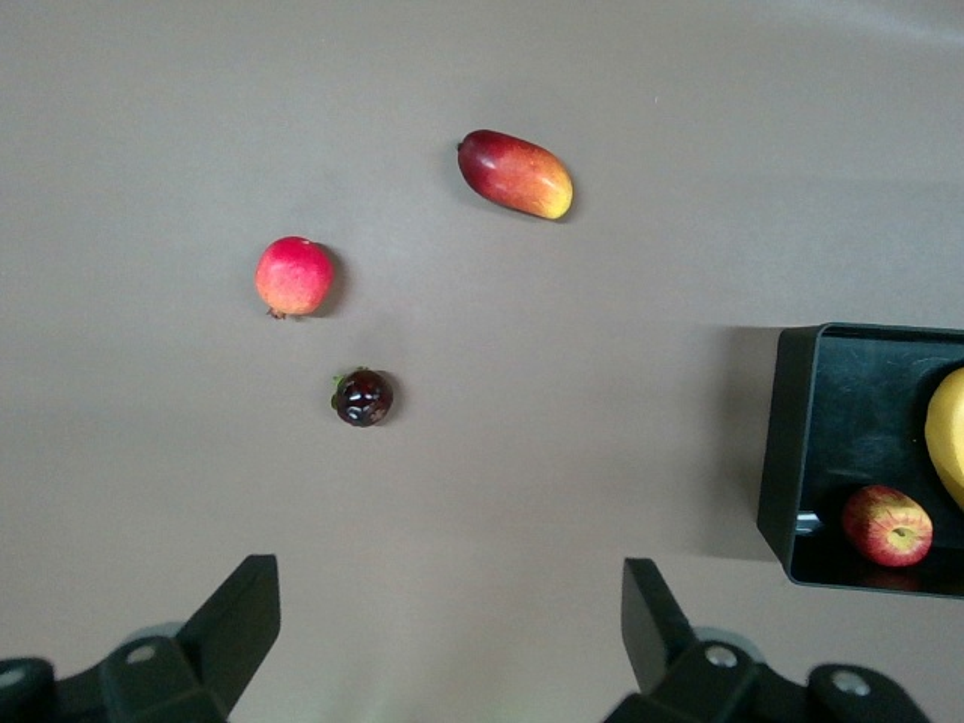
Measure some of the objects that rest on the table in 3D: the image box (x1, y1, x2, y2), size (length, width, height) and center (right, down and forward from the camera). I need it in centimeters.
1. pink pomegranate: [255, 236, 334, 319]; [7.5, 7.1, 6.9]; [-18.5, -8.7, 60.6] cm

